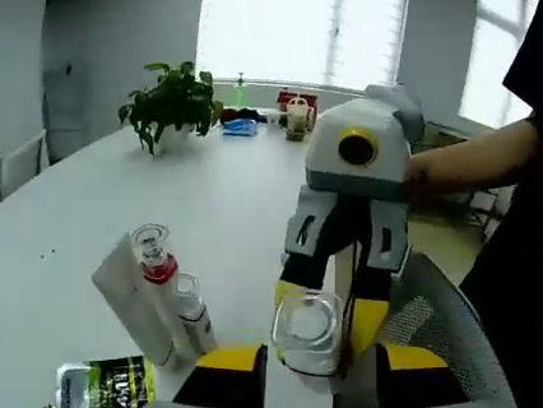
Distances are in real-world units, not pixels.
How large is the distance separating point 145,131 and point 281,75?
169.2 cm

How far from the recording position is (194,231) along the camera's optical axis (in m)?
0.540

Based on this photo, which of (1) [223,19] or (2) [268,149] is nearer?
(2) [268,149]

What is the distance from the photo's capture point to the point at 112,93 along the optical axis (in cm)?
239.1

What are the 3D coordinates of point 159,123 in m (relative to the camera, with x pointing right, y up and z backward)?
(-0.378, 0.271, -0.820)

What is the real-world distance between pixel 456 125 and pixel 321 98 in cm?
128.2

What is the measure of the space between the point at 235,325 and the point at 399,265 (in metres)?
0.270

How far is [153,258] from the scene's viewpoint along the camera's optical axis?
0.255m

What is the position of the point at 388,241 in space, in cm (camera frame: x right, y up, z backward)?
(8.0, -2.5, -17.1)

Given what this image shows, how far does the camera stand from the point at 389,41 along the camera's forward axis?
1.842m

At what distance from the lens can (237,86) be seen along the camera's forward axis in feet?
5.259

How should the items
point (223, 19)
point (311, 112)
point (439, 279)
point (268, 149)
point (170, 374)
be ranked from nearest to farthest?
point (439, 279), point (170, 374), point (268, 149), point (311, 112), point (223, 19)

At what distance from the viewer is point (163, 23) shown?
2.031 m

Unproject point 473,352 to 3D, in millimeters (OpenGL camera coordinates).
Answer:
(170, -127, -156)

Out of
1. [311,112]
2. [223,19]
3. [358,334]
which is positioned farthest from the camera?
[223,19]

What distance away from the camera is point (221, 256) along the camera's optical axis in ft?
1.561

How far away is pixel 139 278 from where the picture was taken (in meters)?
0.229

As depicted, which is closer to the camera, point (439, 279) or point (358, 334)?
point (358, 334)

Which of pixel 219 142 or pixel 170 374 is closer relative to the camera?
pixel 170 374

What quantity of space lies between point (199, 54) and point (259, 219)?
89.02 inches

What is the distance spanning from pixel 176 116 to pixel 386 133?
32.54 inches

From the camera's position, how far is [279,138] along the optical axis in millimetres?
1172

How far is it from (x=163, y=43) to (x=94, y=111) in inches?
44.84
